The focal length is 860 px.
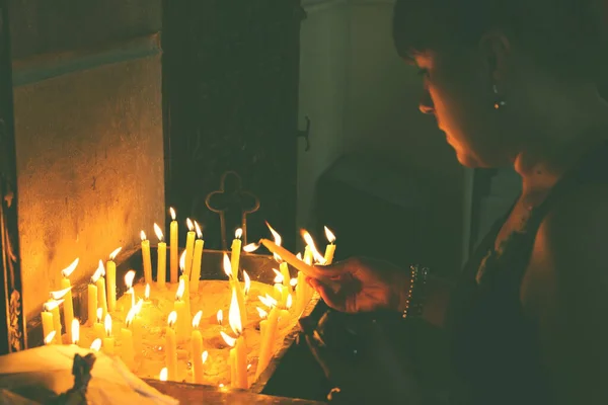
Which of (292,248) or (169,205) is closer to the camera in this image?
(169,205)

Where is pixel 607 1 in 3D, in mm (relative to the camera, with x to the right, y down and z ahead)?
(576, -382, 1624)

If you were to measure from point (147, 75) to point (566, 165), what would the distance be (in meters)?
2.03

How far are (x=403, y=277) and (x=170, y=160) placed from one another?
1.47m

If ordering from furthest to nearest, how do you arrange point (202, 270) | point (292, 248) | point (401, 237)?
point (401, 237)
point (292, 248)
point (202, 270)

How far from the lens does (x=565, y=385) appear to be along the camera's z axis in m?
1.54

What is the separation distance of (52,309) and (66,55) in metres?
0.82

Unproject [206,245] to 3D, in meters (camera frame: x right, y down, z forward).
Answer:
(-0.50, 0.22, 4.36)

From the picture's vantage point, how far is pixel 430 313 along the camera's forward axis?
8.50 feet

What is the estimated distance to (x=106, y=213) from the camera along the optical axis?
3.12 m

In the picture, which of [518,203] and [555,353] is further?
[518,203]

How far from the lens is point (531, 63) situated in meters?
1.68

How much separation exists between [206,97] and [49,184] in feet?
5.00

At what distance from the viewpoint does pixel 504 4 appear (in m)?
1.68

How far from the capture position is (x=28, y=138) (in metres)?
2.51

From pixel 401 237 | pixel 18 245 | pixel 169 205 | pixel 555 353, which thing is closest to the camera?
pixel 555 353

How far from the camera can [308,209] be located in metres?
6.37

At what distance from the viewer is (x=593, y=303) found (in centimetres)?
149

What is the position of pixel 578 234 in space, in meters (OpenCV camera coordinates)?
(0.49, 0.06, 1.53)

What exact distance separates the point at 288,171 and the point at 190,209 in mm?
657

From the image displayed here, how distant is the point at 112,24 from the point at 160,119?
645 millimetres

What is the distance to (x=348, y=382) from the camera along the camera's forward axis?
5.76 ft
